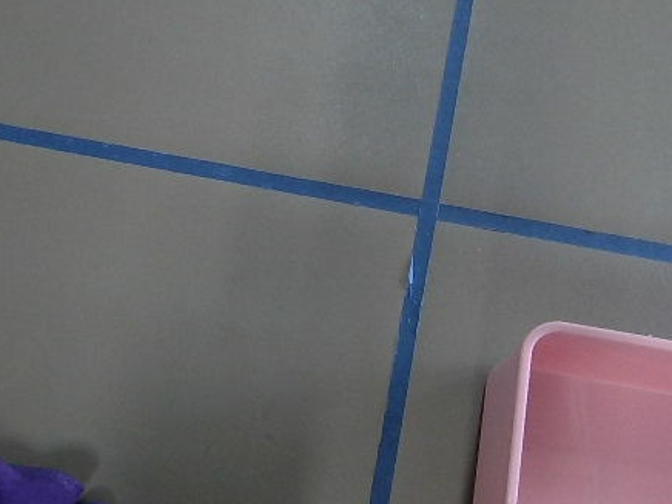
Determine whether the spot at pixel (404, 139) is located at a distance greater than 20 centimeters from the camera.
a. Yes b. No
a
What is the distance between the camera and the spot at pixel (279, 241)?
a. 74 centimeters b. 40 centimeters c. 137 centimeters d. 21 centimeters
b
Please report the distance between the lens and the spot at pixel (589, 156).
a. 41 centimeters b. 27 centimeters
a
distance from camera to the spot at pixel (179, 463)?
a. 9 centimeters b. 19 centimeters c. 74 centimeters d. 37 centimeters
d
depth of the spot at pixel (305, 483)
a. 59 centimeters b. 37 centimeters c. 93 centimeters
b
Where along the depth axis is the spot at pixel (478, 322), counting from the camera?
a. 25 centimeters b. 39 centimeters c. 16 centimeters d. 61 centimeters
b
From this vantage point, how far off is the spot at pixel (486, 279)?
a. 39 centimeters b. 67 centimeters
a
